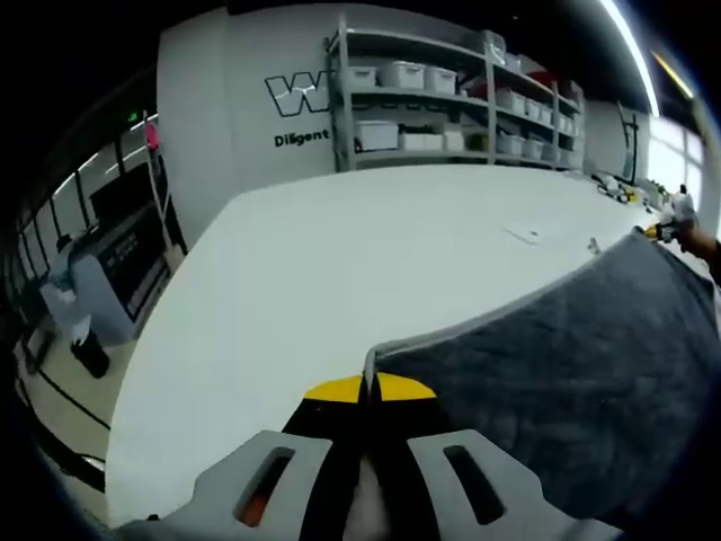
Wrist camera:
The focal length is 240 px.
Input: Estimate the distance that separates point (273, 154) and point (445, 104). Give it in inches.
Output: 79.1
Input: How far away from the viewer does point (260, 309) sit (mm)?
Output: 187
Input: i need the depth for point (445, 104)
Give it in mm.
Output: 2194
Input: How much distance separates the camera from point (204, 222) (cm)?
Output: 191.5
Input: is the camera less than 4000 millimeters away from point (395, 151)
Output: yes
